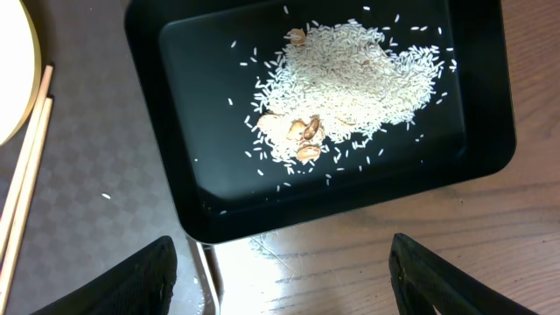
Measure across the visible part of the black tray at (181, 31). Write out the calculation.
Real span ≈ 28.0 cm
Edges: (153, 124), (508, 84)
Span in the image = √((508 − 153)² + (124 − 84)²) = 357 px
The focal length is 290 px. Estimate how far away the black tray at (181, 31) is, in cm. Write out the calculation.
Depth = focal length × real span / span in the image = 290 × 28.0 / 357 = 22.7 cm
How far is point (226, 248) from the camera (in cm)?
25.7
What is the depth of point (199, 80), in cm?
23.6
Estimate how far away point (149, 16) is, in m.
0.208
